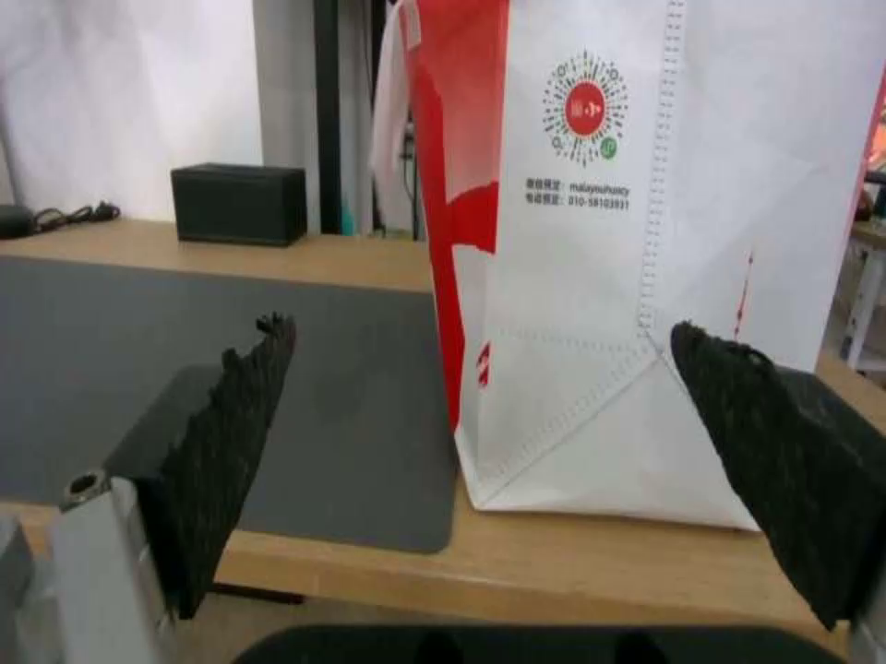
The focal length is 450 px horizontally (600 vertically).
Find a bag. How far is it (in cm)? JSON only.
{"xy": [592, 277], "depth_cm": 25.7}
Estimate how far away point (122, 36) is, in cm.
85.0
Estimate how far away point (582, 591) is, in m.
0.265
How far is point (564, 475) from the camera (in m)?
0.286
